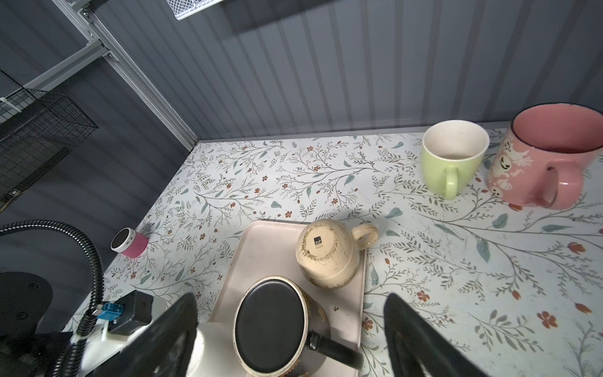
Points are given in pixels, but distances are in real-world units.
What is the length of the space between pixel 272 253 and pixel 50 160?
0.522 metres

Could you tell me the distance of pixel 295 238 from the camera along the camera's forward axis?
0.434 metres

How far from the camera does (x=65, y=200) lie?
1.876 feet

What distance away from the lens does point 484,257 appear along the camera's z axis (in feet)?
1.013

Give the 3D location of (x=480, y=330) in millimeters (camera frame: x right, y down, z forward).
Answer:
(239, 172, 267)

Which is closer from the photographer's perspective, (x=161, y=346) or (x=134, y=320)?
(x=161, y=346)

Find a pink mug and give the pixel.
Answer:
(552, 157)

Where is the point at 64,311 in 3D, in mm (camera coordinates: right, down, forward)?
(-623, 324, 578)

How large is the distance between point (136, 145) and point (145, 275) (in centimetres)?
41.7

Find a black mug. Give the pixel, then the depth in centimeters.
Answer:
(270, 323), 25.2 centimeters

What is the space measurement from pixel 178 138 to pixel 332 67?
66.2 cm

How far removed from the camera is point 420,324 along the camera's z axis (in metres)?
0.073

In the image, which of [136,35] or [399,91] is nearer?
[399,91]

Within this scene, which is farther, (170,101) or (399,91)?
(170,101)

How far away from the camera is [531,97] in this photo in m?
0.387

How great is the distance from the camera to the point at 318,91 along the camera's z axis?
524mm

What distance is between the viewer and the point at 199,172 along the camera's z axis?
2.341 ft

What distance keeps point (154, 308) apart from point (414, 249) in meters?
0.376

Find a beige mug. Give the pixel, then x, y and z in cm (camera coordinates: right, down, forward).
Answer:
(326, 254), at (4.8, 9.2, 30.0)

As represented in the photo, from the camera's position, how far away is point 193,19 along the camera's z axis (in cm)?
49.6
